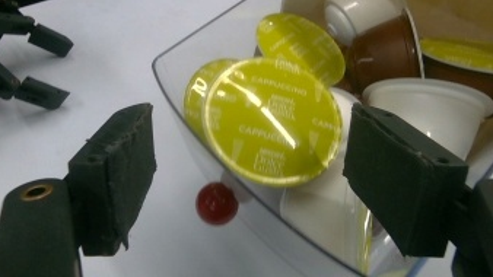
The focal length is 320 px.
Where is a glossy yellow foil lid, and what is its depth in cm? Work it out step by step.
Position in the image: (272, 120)
Opposite edges: (204, 122), (340, 122)
Size in pixels = 340 - 204 = 136 px
Actual size: about 5.3 cm
Distance from the camera = focal length * actual size / size in pixels = 320 * 5.3 / 136 = 12.5 cm
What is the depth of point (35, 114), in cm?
30.1
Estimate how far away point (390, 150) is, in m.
0.076
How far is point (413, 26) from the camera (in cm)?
14.6
